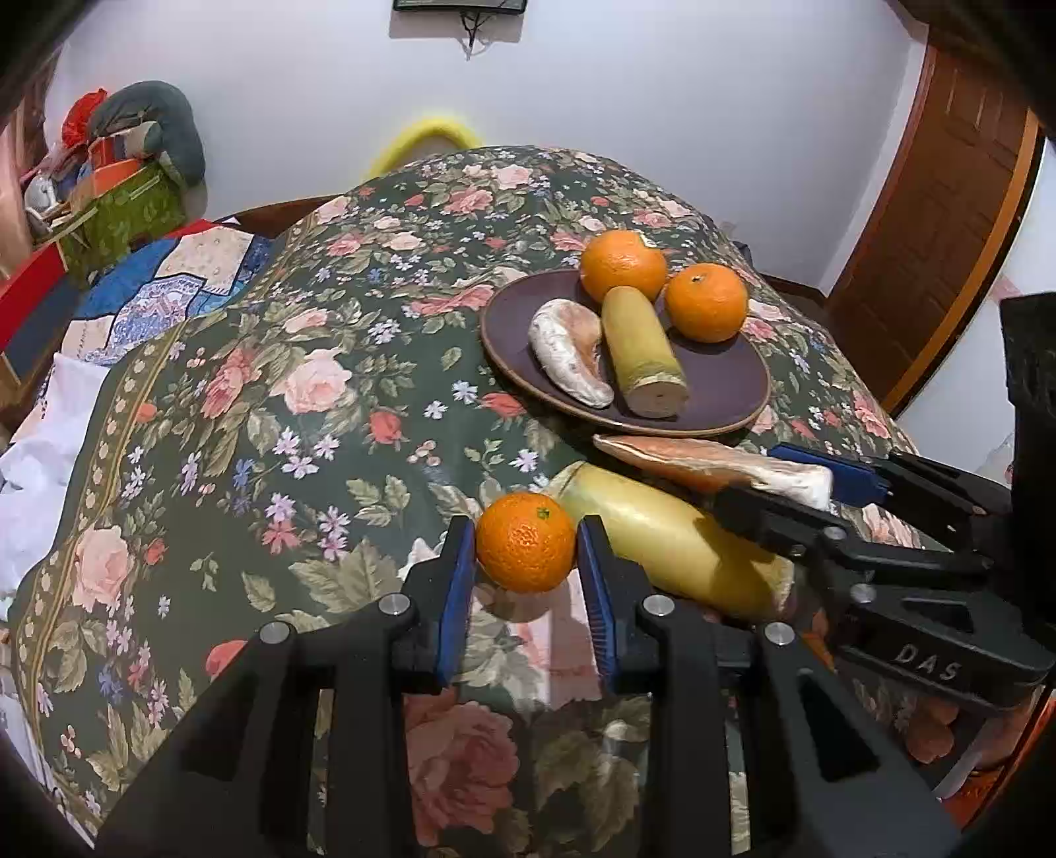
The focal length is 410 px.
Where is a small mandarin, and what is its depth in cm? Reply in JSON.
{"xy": [525, 542], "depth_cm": 11.2}
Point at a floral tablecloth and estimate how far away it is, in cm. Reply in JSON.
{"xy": [278, 423], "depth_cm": 17.0}
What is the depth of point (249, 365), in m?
0.196
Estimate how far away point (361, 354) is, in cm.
21.5
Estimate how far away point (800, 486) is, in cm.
11.9
